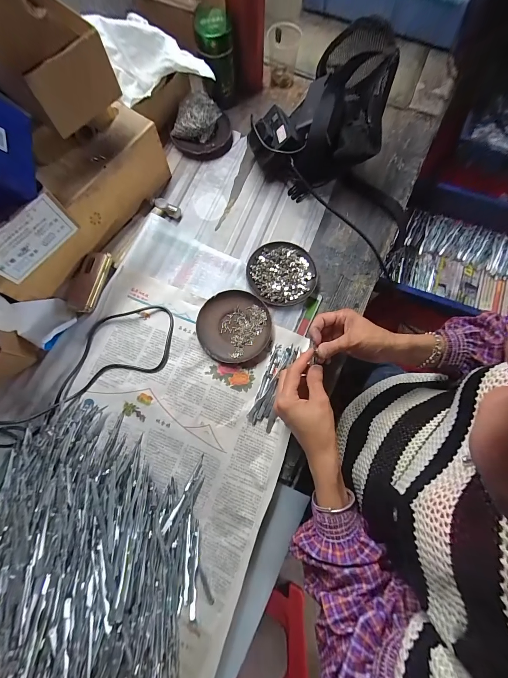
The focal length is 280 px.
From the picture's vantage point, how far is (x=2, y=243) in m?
0.314

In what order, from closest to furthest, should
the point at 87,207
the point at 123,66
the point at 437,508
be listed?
the point at 437,508
the point at 87,207
the point at 123,66

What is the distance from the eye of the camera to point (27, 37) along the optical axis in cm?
30.9

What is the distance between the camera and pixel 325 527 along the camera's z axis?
30.6 centimetres

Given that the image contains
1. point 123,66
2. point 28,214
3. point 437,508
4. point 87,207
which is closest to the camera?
point 437,508

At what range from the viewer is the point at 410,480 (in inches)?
11.45

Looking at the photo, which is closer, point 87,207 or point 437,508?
point 437,508

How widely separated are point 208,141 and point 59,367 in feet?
1.602

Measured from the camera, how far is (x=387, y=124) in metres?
0.549

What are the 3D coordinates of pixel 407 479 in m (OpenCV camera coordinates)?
(0.165, 0.151, 0.298)

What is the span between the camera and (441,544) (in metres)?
0.219

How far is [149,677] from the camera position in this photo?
0.330 meters

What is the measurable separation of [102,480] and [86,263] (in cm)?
32.9

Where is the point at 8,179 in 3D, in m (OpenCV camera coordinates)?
(-0.252, -0.164, 0.285)

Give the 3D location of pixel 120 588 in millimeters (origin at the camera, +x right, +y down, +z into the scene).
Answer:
(-164, 306, 341)

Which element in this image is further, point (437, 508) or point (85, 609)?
point (85, 609)

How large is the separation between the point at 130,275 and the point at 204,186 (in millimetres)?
223

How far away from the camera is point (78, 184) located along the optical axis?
0.414 meters

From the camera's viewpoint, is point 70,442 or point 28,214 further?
point 70,442

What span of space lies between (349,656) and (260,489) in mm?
173

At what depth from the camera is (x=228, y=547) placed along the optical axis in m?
0.370

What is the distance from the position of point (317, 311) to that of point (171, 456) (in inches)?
12.62

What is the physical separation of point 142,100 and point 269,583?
0.767 metres
